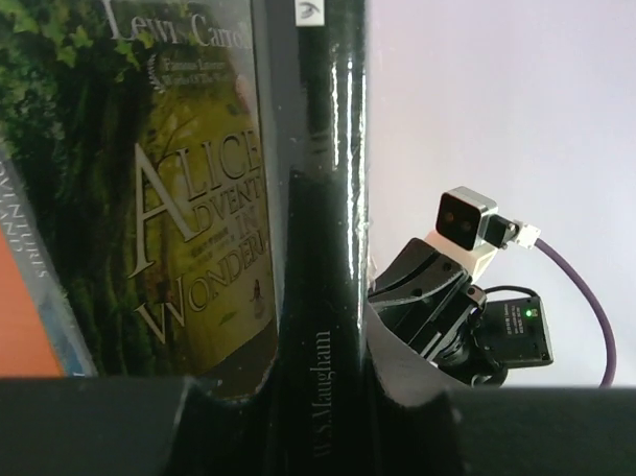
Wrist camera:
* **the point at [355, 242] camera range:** 8 cm
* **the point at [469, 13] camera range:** 67 cm
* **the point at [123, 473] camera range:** 3 cm
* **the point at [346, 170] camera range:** 8 cm
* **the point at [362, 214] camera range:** 8 cm
